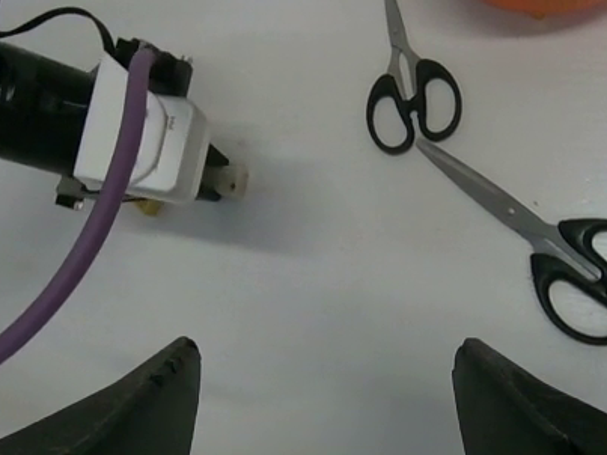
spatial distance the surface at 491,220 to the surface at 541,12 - 11.3 centimeters
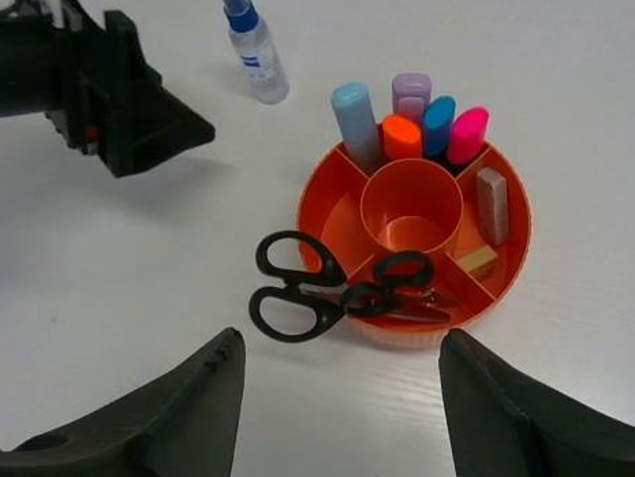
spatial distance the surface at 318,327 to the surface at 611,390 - 22.3 centimeters
